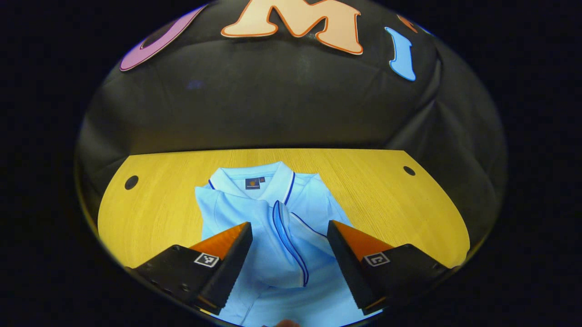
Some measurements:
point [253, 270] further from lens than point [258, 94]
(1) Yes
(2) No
(2) No
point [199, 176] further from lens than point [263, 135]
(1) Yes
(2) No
(2) No
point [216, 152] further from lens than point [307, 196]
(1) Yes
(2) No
(1) Yes
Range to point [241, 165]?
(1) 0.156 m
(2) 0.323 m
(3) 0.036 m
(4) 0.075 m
(2) 0.323 m
